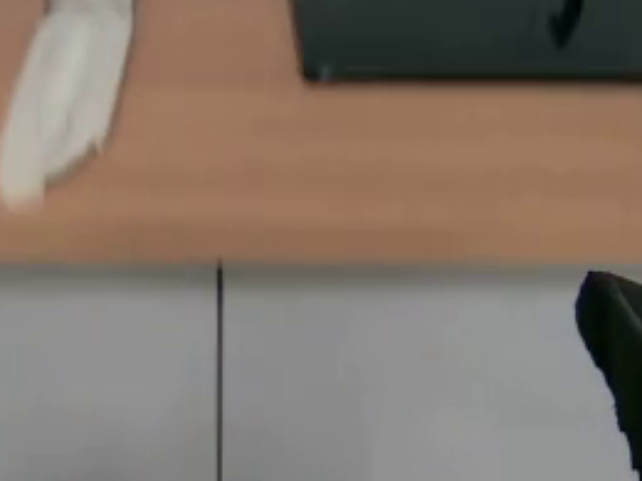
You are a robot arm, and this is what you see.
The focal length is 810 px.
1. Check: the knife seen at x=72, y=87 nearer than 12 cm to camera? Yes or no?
No.
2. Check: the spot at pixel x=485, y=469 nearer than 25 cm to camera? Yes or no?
No.
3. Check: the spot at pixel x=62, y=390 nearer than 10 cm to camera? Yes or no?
No.
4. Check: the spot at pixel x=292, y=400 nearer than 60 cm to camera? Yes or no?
Yes.
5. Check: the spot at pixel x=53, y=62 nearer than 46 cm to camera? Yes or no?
Yes.
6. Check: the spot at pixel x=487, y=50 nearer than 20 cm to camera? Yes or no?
No.
